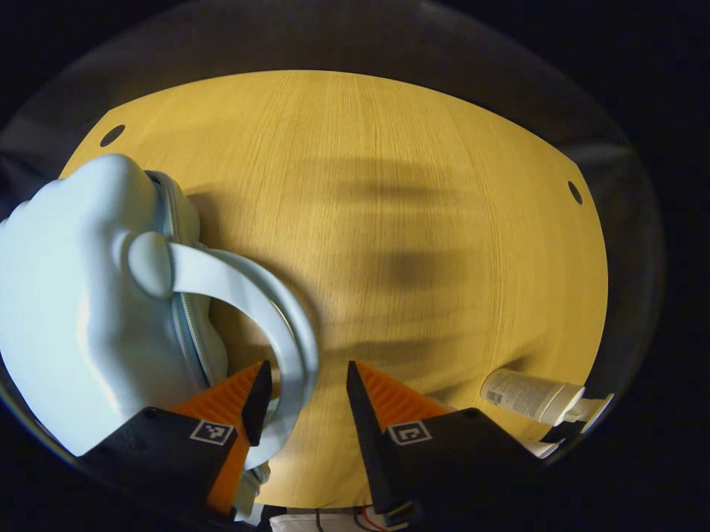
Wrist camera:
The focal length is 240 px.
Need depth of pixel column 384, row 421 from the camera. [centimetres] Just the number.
7.3
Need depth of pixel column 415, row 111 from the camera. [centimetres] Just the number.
23.5
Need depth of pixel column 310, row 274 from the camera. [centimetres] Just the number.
17.3
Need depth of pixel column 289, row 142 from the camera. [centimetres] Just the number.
19.2
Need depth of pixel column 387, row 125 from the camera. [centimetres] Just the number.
21.8
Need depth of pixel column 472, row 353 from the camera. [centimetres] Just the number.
18.4
